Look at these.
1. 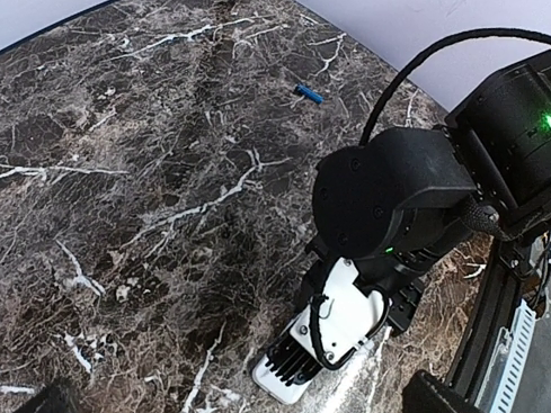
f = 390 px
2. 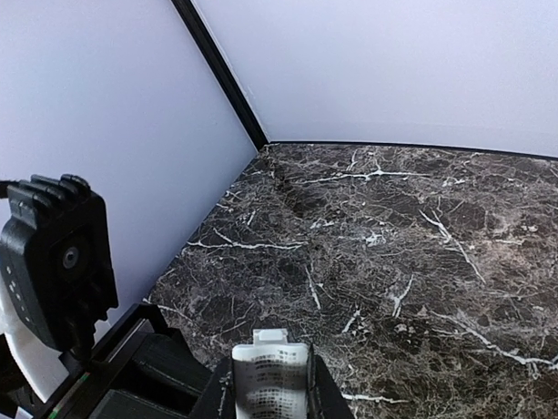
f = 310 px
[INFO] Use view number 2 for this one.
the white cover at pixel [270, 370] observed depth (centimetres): 9
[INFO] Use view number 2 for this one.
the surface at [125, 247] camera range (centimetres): 60
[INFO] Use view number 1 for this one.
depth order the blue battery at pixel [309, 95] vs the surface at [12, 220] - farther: blue battery at pixel [309, 95]
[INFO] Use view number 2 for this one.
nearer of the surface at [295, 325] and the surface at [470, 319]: surface at [470, 319]
